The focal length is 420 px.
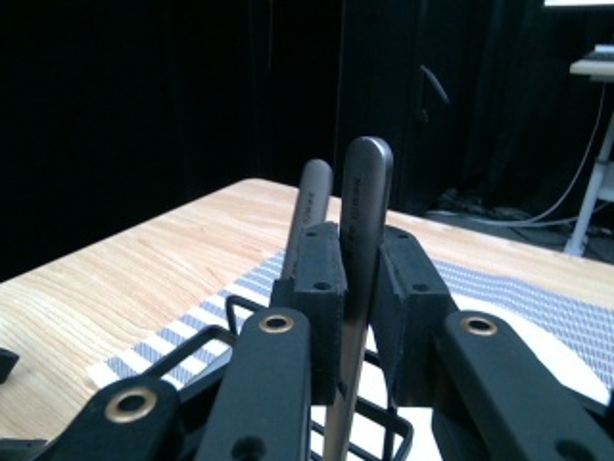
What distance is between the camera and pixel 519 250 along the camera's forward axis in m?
0.456

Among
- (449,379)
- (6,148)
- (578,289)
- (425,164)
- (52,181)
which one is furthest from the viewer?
(425,164)

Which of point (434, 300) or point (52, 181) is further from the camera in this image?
point (52, 181)

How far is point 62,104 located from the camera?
43.35 inches

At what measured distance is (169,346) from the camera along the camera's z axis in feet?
1.108

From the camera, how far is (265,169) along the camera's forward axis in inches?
62.65

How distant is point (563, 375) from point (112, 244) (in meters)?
0.463

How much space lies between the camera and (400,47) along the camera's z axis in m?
1.395

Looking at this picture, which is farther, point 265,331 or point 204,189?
point 204,189

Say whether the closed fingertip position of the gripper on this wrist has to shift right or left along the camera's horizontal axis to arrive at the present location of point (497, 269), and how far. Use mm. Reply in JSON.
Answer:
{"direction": "right", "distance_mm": 185}

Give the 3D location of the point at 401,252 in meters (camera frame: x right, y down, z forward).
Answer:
(0.021, 0.005, 0.089)

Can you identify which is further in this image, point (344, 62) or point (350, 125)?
point (350, 125)

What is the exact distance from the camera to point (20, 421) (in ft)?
0.917

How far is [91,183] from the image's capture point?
1.217m

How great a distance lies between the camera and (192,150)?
1.458 metres

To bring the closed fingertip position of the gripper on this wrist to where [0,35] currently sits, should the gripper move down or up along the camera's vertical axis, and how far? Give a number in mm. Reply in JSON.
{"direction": "up", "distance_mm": 455}

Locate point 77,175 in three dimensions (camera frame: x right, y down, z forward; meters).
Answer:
(-0.643, -0.154, 1.180)

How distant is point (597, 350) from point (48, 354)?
43.1 centimetres

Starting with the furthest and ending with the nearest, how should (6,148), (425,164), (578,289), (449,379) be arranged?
1. (425,164)
2. (6,148)
3. (578,289)
4. (449,379)

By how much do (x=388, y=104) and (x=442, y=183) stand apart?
67.6 cm

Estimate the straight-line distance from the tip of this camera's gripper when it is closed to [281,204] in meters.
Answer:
0.478

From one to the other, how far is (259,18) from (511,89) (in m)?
1.159

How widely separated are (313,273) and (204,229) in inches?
17.99

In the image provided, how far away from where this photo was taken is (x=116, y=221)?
1307 mm

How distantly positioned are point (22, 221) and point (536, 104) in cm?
193.2

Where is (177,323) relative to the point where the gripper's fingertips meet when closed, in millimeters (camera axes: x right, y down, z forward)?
(-124, 72, 251)

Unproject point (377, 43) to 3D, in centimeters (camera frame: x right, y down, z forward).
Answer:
(24.1, -64.0, 141.6)
